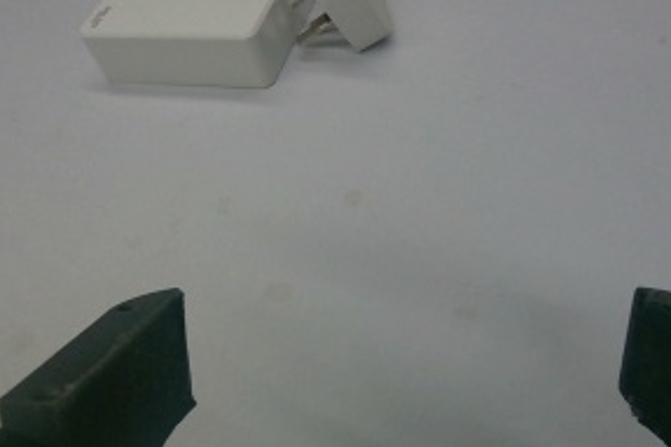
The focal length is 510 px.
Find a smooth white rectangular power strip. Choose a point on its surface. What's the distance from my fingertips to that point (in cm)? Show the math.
Where the fingertips would meet: at (397, 309), depth ≈ 11.2 cm
Smooth white rectangular power strip: at (160, 40), depth ≈ 21.0 cm
Forward = object depth - fingertip depth = 21.0 - 11.2 = 9.8 cm
Right of the fingertips ≈ -9.0 cm
Down from the fingertips ≈ -10.6 cm
Distance = sqrt(forward^2 + right^2 + down^2) = sqrt(9.8^2 + (-9.0)^2 + (-10.6)^2) = 17.0 cm
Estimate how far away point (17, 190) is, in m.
0.209
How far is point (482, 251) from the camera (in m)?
0.157
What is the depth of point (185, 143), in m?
0.207
